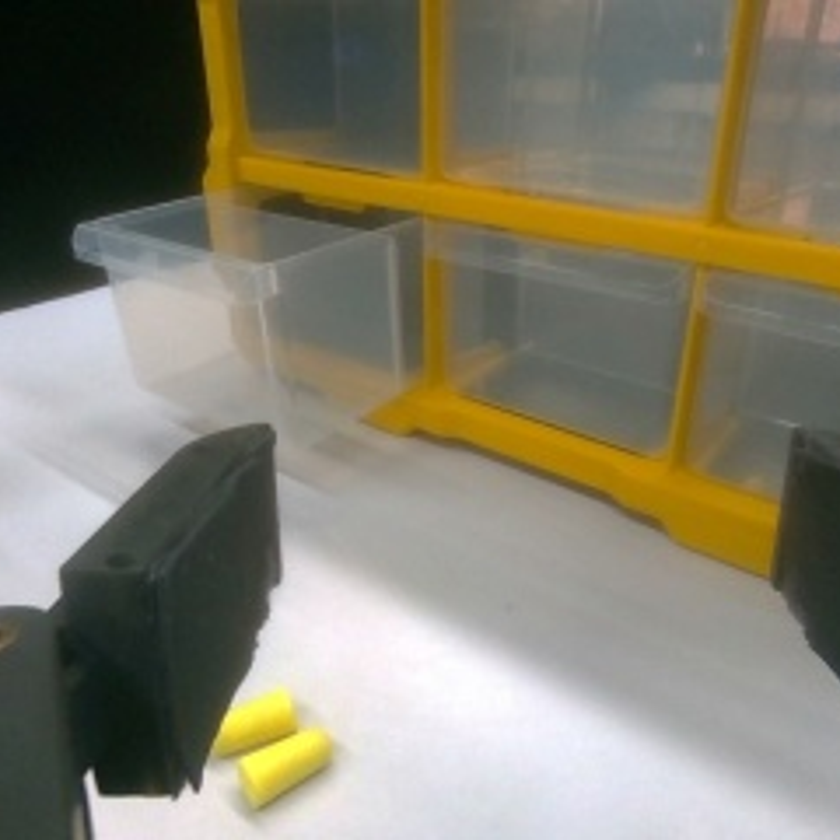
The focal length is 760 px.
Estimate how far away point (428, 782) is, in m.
0.204
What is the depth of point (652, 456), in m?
0.307
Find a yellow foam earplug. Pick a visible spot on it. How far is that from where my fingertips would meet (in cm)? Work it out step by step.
Where the fingertips would meet: pixel (517, 464), depth ≈ 11.2 cm
Yellow foam earplug: pixel (285, 761), depth ≈ 19.8 cm
Forward = object depth − fingertip depth = 19.8 − 11.2 = 8.6 cm
Right of the fingertips ≈ -5.4 cm
Down from the fingertips ≈ 8.3 cm
Distance = √(forward² + right² + down²) = √(8.6² + (-5.4)² + 8.3²) = 13.1 cm
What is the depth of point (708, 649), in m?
0.250
